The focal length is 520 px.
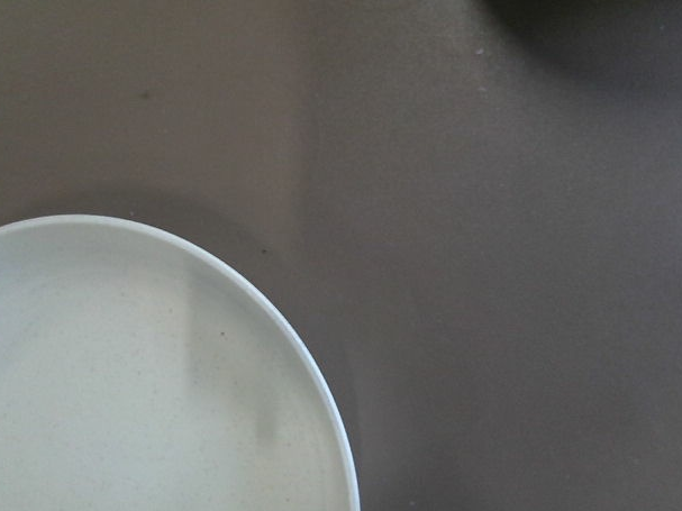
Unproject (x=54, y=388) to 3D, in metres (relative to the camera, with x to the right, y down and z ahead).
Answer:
(-0.116, 0.054, 0.212)

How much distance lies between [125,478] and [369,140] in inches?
6.37

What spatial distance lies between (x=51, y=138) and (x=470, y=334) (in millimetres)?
188

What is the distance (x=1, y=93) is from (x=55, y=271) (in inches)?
3.34

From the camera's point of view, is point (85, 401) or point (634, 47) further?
point (85, 401)

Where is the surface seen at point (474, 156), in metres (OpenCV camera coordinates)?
(0.050, -0.037, 0.192)

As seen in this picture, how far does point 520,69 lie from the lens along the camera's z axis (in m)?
0.190

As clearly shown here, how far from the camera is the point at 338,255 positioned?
19.8 centimetres

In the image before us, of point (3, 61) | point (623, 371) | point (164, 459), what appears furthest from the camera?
point (3, 61)

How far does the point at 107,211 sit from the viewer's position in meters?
0.213

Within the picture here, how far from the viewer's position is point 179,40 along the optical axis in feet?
0.692

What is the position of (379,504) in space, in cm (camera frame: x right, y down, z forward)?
(1.4, 9.2, 19.2)

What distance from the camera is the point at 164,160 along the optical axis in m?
0.210

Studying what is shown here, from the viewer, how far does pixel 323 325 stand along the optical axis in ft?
0.648

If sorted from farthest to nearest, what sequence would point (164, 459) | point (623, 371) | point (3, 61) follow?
point (3, 61), point (164, 459), point (623, 371)

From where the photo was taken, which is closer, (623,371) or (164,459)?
(623,371)

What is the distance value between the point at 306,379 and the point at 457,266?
2.69 inches

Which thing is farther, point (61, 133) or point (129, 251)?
point (61, 133)

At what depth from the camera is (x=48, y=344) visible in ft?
0.695

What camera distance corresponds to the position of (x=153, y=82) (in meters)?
0.212

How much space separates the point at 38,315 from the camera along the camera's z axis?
21.1 centimetres

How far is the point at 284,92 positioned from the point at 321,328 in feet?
0.305

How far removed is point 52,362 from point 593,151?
0.737 feet
